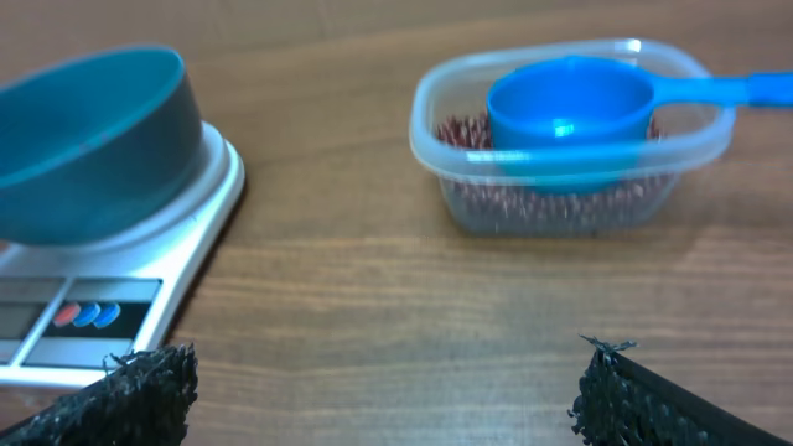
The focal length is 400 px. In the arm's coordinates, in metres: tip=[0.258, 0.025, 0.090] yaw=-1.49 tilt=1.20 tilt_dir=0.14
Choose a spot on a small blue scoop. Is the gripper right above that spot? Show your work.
Small blue scoop: pixel (571, 100)
Going straight down, the gripper lands: below the image
Offset right in the image ~ 0.106 m
Offset up in the image ~ 0.195 m
Image right, in the arm's axes = (cos(yaw), sin(yaw)) = (cos(-1.49), sin(-1.49)) = (0.081, -0.997)
Image up, in the arm's axes = (-sin(yaw), cos(yaw)) = (0.997, 0.081)
Move = offset right * image right + offset up * image up = 0.106 * (0.081, -0.997) + 0.195 * (0.997, 0.081) = (0.203, -0.090) m
Goal = tip + move = (0.258, 0.025) + (0.203, -0.090) = (0.461, -0.065) m
Length of the move = sqrt(0.203**2 + (-0.090)**2) = 0.222 m
Lined up (within 0.02 m)? 0.222 >= 0.02, so no
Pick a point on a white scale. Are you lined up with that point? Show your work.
White scale: pixel (92, 295)
Going straight down, the gripper lands: below the image
Offset right in the image ~ -0.198 m
Offset up in the image ~ 0.092 m
Image right, in the arm's axes = (cos(yaw), sin(yaw)) = (cos(-1.49), sin(-1.49)) = (0.081, -0.997)
Image up, in the arm's axes = (-sin(yaw), cos(yaw)) = (0.997, 0.081)
Move = offset right * image right + offset up * image up = -0.198 * (0.081, -0.997) + 0.092 * (0.997, 0.081) = (0.076, 0.205) m
Goal = tip + move = (0.258, 0.025) + (0.076, 0.205) = (0.334, 0.230) m
Length of the move = sqrt(0.076**2 + 0.205**2) = 0.219 m
Lined up (within 0.02 m)? 0.219 >= 0.02, so no
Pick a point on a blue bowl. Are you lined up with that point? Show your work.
Blue bowl: pixel (100, 117)
Going straight down, the gripper lands: below the image
Offset right in the image ~ -0.249 m
Offset up in the image ~ 0.241 m
Image right, in the arm's axes = (cos(yaw), sin(yaw)) = (cos(-1.49), sin(-1.49)) = (0.081, -0.997)
Image up, in the arm's axes = (-sin(yaw), cos(yaw)) = (0.997, 0.081)
Move = offset right * image right + offset up * image up = -0.249 * (0.081, -0.997) + 0.241 * (0.997, 0.081) = (0.220, 0.268) m
Goal = tip + move = (0.258, 0.025) + (0.220, 0.268) = (0.478, 0.293) m
Length of the move = sqrt(0.220**2 + 0.268**2) = 0.347 m
Lined up (within 0.02 m)? 0.347 >= 0.02, so no
